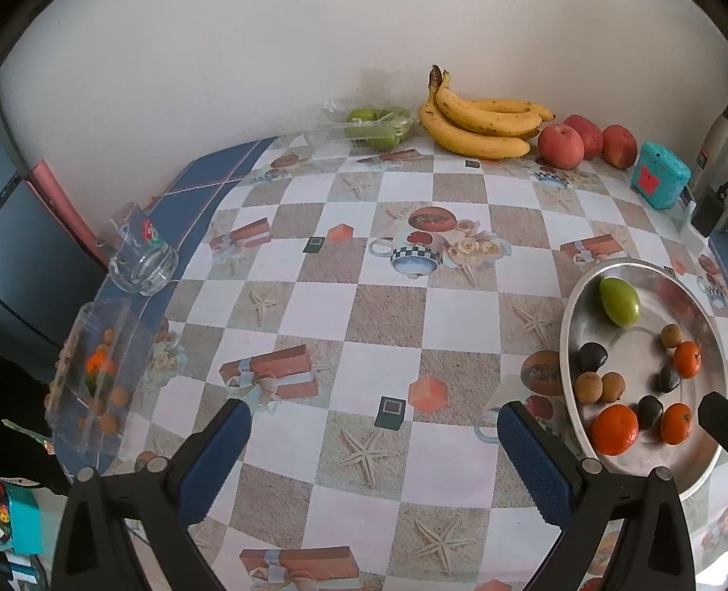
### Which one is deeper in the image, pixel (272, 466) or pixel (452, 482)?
pixel (272, 466)

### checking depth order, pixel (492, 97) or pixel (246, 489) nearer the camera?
pixel (246, 489)

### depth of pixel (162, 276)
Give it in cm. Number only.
35.4

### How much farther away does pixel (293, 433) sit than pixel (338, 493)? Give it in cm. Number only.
3.2

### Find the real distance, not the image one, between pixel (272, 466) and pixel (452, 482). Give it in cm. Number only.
14.2

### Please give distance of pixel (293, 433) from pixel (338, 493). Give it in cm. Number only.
6.1

